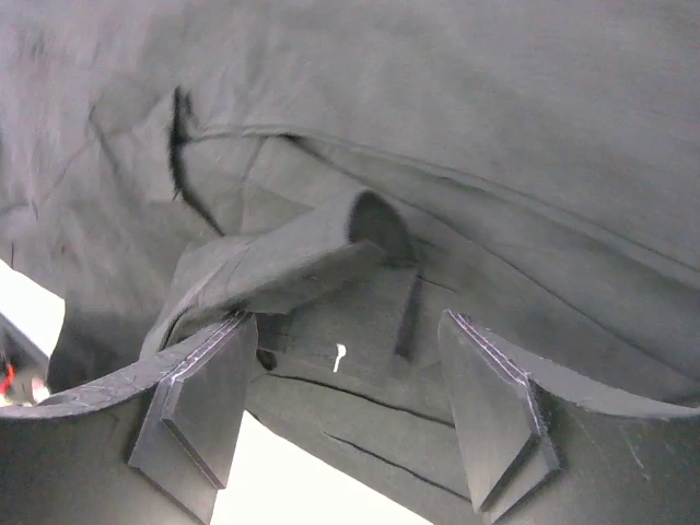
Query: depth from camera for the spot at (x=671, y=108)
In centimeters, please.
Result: approx. 14.5 cm
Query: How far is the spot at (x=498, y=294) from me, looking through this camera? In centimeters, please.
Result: approx. 18.7 cm
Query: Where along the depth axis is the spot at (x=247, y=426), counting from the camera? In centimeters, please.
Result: approx. 29.4 cm
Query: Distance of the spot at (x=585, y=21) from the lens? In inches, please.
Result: approx. 6.0 in
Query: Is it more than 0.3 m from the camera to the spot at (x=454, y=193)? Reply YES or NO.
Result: NO
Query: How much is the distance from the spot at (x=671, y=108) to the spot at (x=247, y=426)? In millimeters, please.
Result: approx. 285 mm
